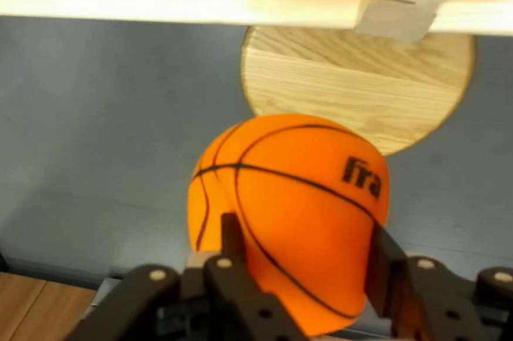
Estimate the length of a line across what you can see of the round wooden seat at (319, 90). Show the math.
Actual size ~ 33.1 cm
Edges: (242, 87), (462, 96)
Apparent size = sqrt((462 - 242)**2 + (96 - 87)**2) = 220 px
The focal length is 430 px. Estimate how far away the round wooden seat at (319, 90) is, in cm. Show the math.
Distance = focal length * actual size / apparent size = 430 * 33.1 / 220 = 64.7 cm
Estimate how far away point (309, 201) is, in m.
0.152
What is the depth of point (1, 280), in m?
2.613
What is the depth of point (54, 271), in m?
2.717
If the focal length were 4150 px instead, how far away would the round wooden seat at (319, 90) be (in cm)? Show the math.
Distance = focal length * actual size / apparent size = 4150 * 33.1 / 220 = 624.4 cm
